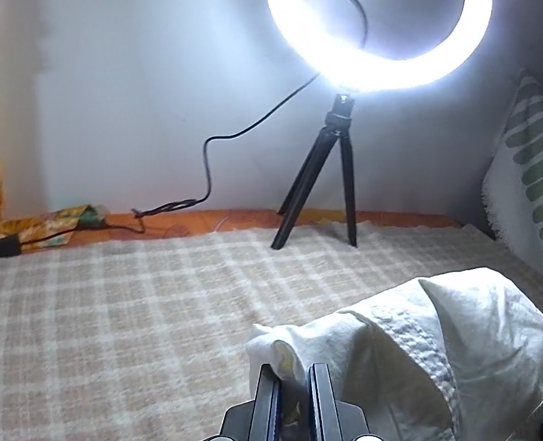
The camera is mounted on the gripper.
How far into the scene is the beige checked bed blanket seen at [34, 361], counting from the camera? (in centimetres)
around 21.7 cm
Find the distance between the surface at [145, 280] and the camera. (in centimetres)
around 33.4 cm
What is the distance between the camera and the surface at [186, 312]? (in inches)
around 12.1 in
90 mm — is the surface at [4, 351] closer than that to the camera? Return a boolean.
false
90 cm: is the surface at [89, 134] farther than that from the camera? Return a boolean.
false
